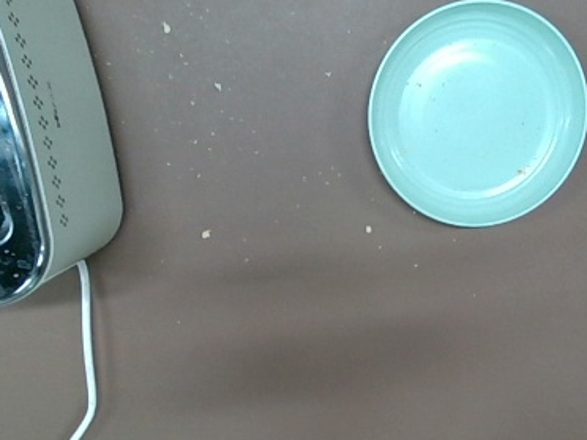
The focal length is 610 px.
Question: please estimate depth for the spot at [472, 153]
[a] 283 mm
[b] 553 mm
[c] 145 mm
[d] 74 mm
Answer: [b] 553 mm

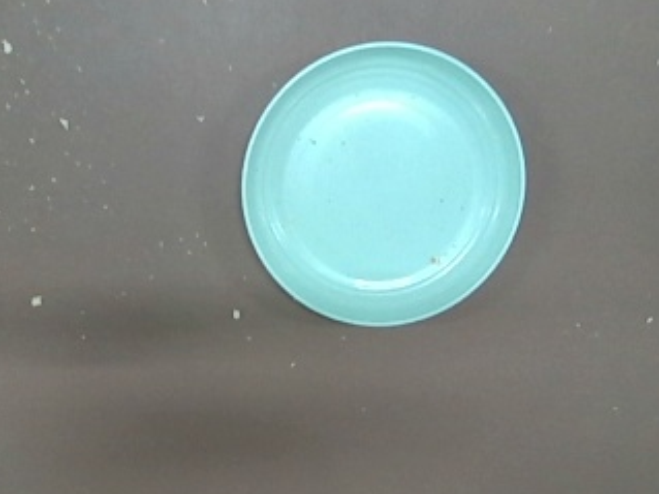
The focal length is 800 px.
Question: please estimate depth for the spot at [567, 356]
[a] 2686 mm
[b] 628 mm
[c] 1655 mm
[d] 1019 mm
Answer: [b] 628 mm

